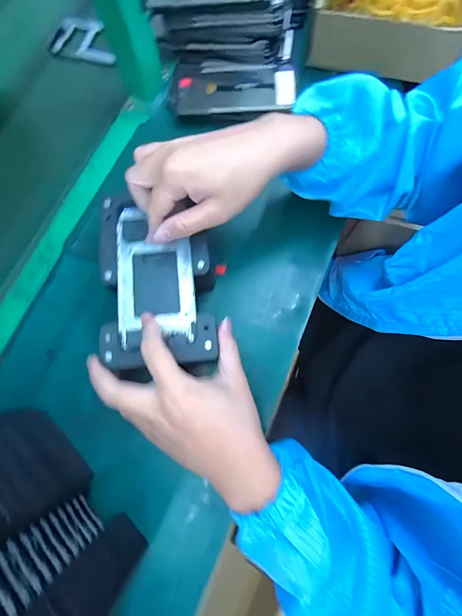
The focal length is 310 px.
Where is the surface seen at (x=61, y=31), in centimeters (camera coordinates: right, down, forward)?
(-26.6, -43.3, 48.1)

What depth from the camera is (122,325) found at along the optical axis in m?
0.296

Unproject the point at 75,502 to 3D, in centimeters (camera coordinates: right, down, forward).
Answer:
(-14.7, 18.5, 29.1)

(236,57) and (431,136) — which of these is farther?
(236,57)

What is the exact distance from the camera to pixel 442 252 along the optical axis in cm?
26.3

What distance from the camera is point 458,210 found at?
0.239 metres

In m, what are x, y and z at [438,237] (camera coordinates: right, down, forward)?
(0.176, -0.059, 0.259)

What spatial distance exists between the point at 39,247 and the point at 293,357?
341mm

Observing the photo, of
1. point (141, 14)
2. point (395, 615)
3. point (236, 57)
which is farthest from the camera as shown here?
point (236, 57)

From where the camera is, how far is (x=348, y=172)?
28.2 centimetres

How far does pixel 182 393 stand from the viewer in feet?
0.831

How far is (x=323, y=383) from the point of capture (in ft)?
1.616

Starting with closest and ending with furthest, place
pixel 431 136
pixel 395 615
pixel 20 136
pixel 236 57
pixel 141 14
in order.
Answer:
pixel 395 615 → pixel 431 136 → pixel 141 14 → pixel 236 57 → pixel 20 136

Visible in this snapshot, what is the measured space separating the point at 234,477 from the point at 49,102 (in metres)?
0.629

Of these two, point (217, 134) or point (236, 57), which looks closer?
point (217, 134)

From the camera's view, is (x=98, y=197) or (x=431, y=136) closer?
(x=431, y=136)

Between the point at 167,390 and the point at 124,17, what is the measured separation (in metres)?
0.407

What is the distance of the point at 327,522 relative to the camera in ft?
0.765

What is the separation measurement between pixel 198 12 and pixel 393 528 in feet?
2.025

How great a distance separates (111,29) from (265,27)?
192mm

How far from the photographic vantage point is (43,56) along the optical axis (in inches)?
19.35

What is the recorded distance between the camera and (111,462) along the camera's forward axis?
0.330m

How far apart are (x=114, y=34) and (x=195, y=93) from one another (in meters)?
0.110
